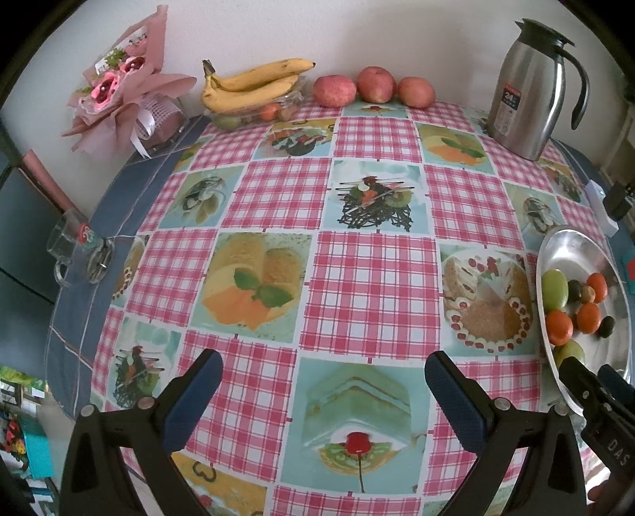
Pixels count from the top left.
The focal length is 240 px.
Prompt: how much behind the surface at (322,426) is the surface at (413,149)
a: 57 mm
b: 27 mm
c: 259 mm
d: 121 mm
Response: d: 121 mm

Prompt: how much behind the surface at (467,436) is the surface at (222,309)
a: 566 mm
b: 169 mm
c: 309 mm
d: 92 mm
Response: b: 169 mm

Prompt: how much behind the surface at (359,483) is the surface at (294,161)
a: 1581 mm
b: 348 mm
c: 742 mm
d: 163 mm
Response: d: 163 mm

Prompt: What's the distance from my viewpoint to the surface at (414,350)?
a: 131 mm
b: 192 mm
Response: b: 192 mm

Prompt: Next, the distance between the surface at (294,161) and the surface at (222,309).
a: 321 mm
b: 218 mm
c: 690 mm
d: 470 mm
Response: b: 218 mm

